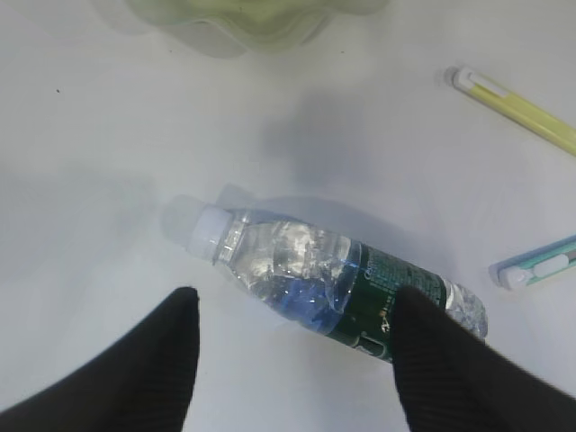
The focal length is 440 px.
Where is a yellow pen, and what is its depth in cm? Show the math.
Position in the image: (469, 81)
Opposite edges: (510, 119), (522, 98)
Size in pixels = sqrt((522 - 510)^2 + (119 - 98)^2) = 24 px
Real size: about 1.7 cm
Distance = focal length * real size / size in pixels = 440 * 1.7 / 24 = 31.2 cm
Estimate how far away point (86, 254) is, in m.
0.29
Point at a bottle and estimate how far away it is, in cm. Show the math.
Position in the image: (320, 278)
Opposite edges: (303, 325), (341, 235)
Size in pixels = sqrt((341 - 303)^2 + (325 - 235)^2) = 98 px
Real size: about 5.7 cm
Distance = focal length * real size / size in pixels = 440 * 5.7 / 98 = 25.6 cm
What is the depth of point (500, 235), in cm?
31.9
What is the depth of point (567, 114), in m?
0.34
